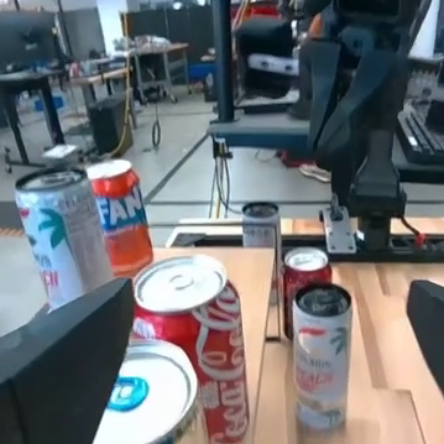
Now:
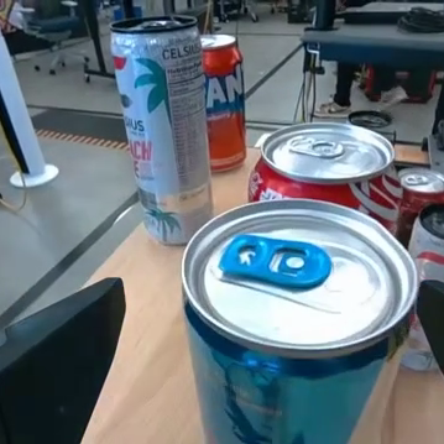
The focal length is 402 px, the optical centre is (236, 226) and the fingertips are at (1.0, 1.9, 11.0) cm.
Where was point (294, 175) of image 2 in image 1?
[153, 309]
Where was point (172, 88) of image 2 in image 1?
[70, 227]
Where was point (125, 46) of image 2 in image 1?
[27, 201]
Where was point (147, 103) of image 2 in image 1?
[50, 241]
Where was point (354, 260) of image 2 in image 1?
[169, 382]
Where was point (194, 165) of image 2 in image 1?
[98, 281]
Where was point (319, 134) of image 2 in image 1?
[178, 267]
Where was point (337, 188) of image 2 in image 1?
[183, 316]
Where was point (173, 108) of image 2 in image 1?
[73, 242]
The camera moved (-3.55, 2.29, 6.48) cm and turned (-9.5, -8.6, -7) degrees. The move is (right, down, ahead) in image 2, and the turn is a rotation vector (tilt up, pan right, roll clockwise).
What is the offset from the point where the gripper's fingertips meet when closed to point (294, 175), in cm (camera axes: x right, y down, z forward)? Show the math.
Match in image 1: (153, 309)
Lens distortion: small
Corrected for the turn = (153, 309) rotated by (9.5, 8.6, 7) degrees = (210, 234)
Parallax in x = 210 − 294 = -84 px
Pixels from centre = 210 − 236 = -26 px
Depth = (focal length × move right − pixels from centre × move ahead) ÷ parallax = (402 × (-3.55) − (-26) × 6.48) ÷ (-84) = (-1427.1 − (-168.48)) ÷ (-84) = -1258.62 ÷ (-84) = 15.0 cm
Right of the camera = (x − centre x) × depth ÷ focal length = (294 − 236) × 15.0 ÷ 402 = 2.2 cm
Down from the camera = (y − centre y) × depth ÷ focal length = (175 − 226) × 15.0 ÷ 402 = -1.9 cm
From the fingertips = (right, down, depth) − fingertips = (2.2, -1.9, 15.0) − (1.0, 1.9, 11.0) = (1.2, -3.8, 4.0) cm
Between the fingers? no
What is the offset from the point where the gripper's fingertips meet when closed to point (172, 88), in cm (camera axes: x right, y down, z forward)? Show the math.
Match in image 1: (70, 227)
Lens distortion: small
Corrected for the turn = (70, 227) rotated by (9.5, 8.6, 7) degrees = (140, 145)
Parallax in y = 145 − 88 = 57 px
Pixels from centre = 145 − 226 = -81 px
Depth = (focal length × move down − pixels from centre × move ahead) ÷ parallax = (402 × 2.29 − (-81) × 6.48) ÷ 57 = (920.58 − (-524.88)) ÷ 57 = 1445.46 ÷ 57 = 25.4 cm
Right of the camera = (x − centre x) × depth ÷ focal length = (172 − 236) × 25.4 ÷ 402 = -4.0 cm
Down from the camera = (y − centre y) × depth ÷ focal length = (88 − 226) × 25.4 ÷ 402 = -8.7 cm
From the fingertips = (right, down, depth) − fingertips = (-4.0, -8.7, 25.4) − (1.0, 1.9, 11.0) = (-5.0, -10.6, 14.4) cm
Between the fingers? no
